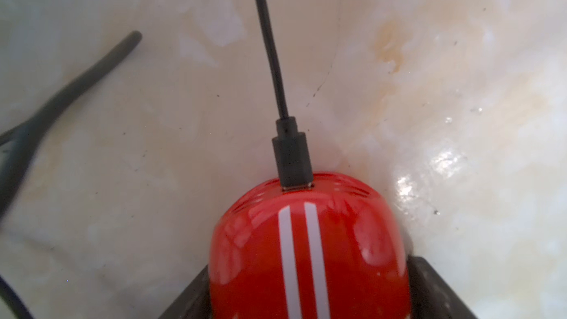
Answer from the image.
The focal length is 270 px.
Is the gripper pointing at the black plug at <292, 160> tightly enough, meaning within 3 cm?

no

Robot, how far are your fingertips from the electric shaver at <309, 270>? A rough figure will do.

3 cm

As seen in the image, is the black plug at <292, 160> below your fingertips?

no

